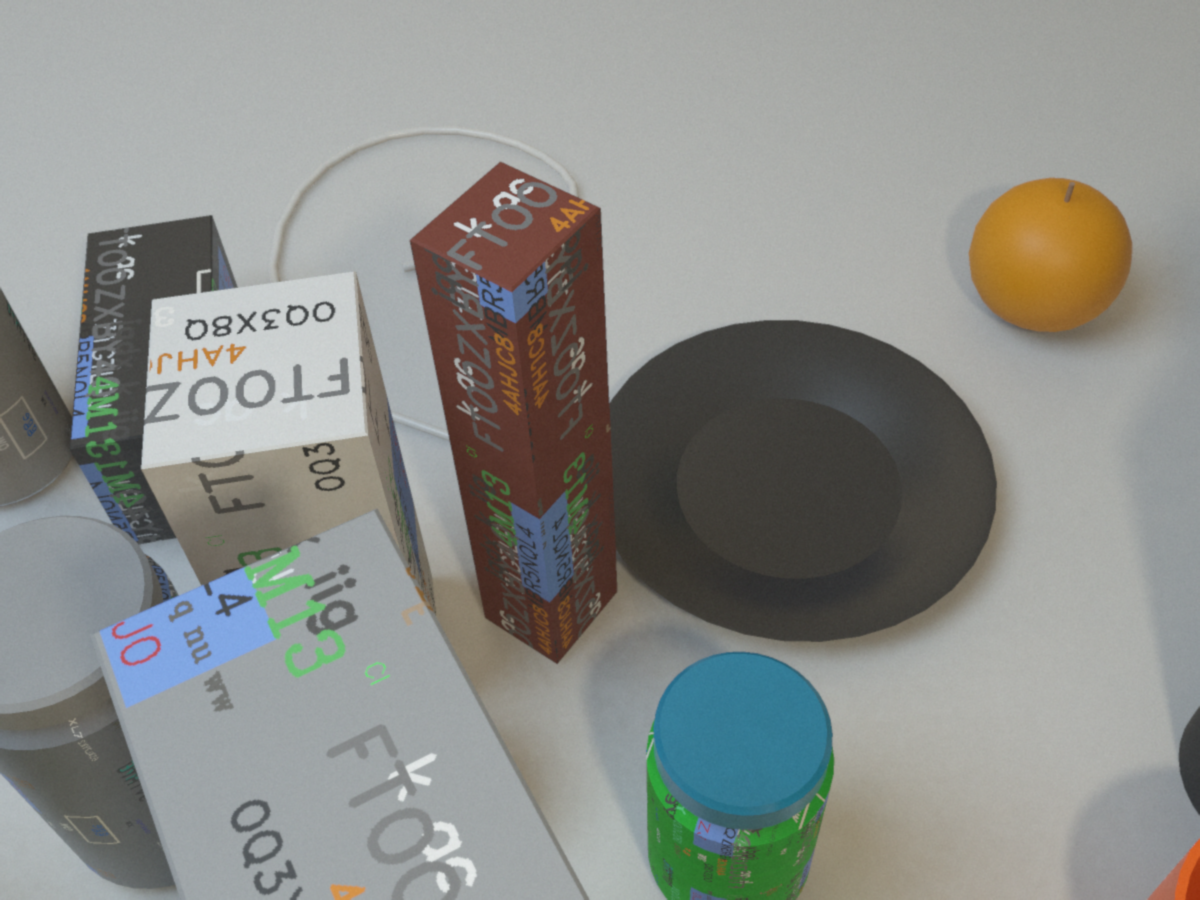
What's the camera depth reading for the box @ <526, 398>?
Answer: 40.9 cm
Of the two, the plate @ <797, 480> and pixel <463, 326>, which is closest to the camera?
Answer: Pixel <463, 326>
Nearer to camera: the jar @ <737, 780>, or pixel <9, 352>?
Answer: The jar @ <737, 780>
When you look at this picture and think about how far things are from the camera, which would you say is nearer, pixel <857, 159> or pixel <917, 465>?
Answer: Pixel <917, 465>
how far is it the box @ <526, 398> to the jar @ <737, 780>
Answer: 13.4 cm
What's the depth to pixel <292, 819>?
Answer: 19.1 cm
Pick the farther one: pixel <1041, 205> or pixel <355, 683>.
Answer: Pixel <1041, 205>
